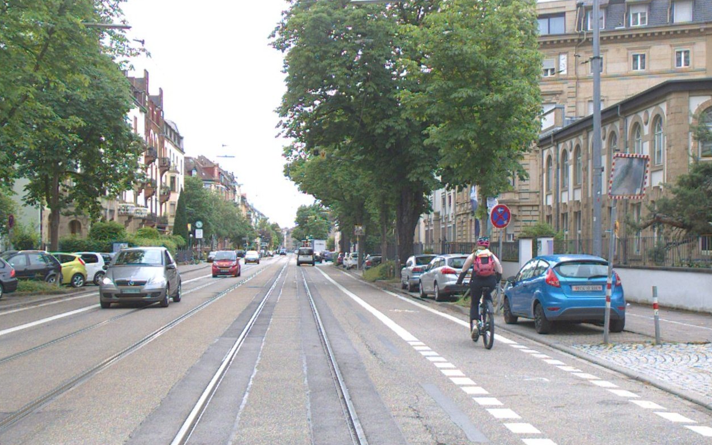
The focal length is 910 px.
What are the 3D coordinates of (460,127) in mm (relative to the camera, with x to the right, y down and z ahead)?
(2907, -2518, 25464)

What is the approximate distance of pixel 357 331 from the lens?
17.3 m

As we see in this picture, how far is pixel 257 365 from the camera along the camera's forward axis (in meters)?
12.1

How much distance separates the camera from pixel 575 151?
50835 mm

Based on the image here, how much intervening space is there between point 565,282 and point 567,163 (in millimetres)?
35793

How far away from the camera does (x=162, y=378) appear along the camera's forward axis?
35.4 feet

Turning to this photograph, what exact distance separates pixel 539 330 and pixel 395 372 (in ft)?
22.2

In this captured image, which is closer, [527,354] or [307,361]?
[307,361]

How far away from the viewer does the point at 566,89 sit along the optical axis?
6608 cm

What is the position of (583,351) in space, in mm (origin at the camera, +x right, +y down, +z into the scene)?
(3625, 1957, 14472)

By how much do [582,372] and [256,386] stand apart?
176 inches

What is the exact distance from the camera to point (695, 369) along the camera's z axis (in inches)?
489

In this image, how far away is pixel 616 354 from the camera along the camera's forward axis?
13984 mm

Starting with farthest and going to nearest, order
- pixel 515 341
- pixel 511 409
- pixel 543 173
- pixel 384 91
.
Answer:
pixel 543 173, pixel 384 91, pixel 515 341, pixel 511 409

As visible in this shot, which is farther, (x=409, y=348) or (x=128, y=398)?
(x=409, y=348)

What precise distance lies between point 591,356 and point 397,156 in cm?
2882

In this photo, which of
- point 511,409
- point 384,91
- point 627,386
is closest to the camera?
point 511,409

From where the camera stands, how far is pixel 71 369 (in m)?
11.6

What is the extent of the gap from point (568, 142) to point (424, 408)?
44813mm

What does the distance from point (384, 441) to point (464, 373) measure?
166 inches

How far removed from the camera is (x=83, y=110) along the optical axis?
1561 inches

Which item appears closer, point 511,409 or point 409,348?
point 511,409

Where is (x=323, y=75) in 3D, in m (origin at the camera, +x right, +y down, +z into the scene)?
(-1.54, -6.62, 43.47)
